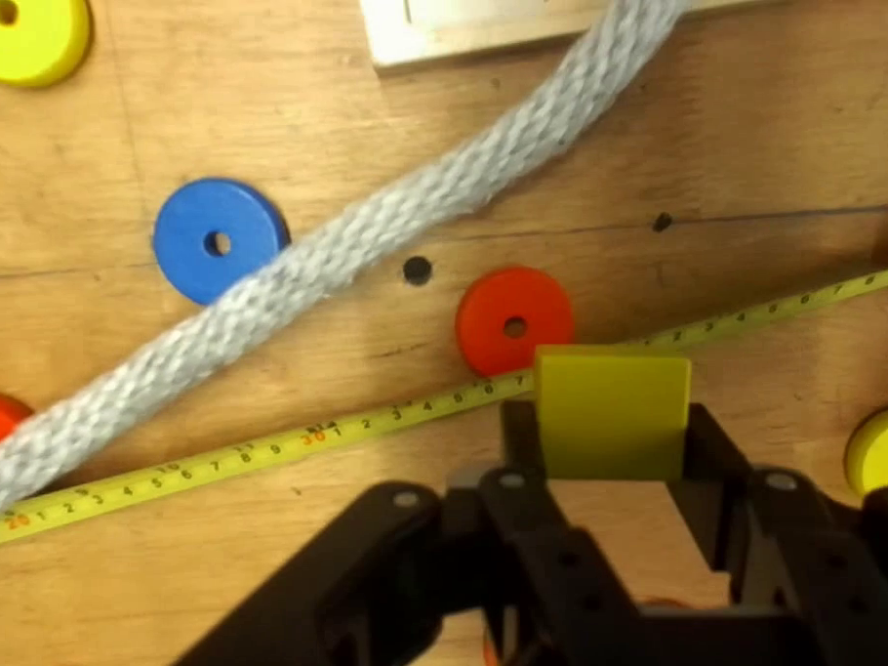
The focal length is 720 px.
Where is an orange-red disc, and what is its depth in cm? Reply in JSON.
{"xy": [514, 313], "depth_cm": 21.7}
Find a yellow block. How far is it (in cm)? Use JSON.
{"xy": [610, 389], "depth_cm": 15.1}
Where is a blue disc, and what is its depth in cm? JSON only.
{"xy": [215, 216], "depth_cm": 20.7}
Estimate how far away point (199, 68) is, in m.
0.206
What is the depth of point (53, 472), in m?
0.212
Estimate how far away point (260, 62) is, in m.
0.206
